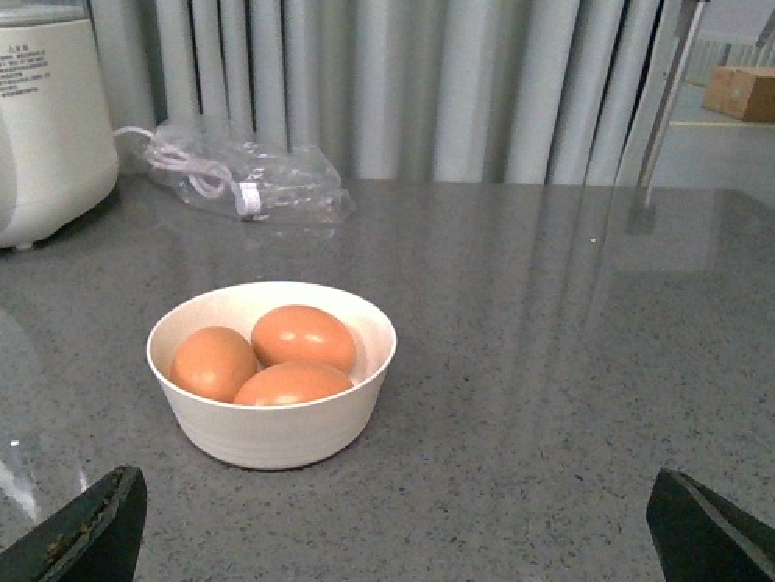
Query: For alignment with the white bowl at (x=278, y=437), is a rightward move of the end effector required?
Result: no
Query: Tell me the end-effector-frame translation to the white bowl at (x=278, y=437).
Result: left by 3.3 cm, down by 9.3 cm and forward by 13.0 cm
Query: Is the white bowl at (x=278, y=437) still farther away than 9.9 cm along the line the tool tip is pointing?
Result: yes
